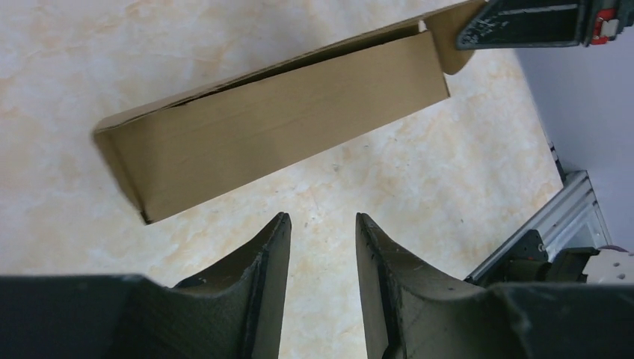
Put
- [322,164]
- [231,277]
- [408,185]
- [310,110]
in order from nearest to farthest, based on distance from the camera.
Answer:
[231,277], [310,110], [322,164], [408,185]

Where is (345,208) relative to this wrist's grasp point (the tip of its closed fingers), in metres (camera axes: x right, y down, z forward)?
(0.031, 0.020, 0.294)

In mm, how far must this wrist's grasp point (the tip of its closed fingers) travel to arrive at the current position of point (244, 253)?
58

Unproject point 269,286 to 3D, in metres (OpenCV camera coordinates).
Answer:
(-0.014, 0.029, 0.087)

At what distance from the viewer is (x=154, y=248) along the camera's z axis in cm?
34.5

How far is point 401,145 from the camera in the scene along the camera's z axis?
489mm

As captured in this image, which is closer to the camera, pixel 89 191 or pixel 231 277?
pixel 231 277

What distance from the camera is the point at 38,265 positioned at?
304 millimetres

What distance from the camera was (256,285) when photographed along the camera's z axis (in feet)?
0.24

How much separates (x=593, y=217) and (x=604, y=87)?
27.3 centimetres

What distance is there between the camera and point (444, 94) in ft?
0.90

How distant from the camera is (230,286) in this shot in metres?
0.07

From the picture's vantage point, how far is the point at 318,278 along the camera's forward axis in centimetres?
42.2

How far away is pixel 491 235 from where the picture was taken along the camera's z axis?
0.56 metres

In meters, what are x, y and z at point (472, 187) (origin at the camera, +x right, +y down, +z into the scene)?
(0.254, 0.013, 0.546)

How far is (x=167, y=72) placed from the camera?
359 mm

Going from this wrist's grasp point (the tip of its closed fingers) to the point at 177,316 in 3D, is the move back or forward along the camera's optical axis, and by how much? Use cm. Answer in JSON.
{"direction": "back", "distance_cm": 10.9}

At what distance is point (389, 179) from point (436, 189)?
3.62 inches

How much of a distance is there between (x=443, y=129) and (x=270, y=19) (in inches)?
12.34

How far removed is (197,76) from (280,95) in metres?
0.20

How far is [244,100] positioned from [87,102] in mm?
226

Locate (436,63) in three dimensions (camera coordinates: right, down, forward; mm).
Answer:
(94, -96, 266)

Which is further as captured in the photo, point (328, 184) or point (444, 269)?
point (444, 269)

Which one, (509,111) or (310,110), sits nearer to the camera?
(310,110)

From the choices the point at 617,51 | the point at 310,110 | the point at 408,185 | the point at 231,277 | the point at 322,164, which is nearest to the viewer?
the point at 231,277

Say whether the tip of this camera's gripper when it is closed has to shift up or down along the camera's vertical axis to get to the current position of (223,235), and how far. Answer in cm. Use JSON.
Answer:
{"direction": "down", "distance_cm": 4.5}
